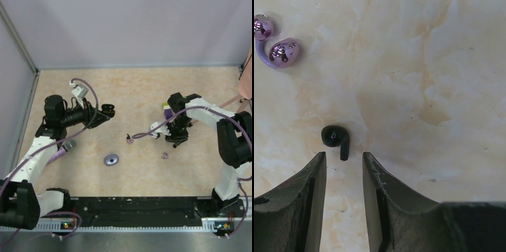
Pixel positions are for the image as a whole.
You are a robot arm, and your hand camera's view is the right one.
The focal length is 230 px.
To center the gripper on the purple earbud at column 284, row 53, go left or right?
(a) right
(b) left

b

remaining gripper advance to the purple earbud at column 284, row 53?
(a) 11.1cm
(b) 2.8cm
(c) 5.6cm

b

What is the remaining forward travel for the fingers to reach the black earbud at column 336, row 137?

1.3cm

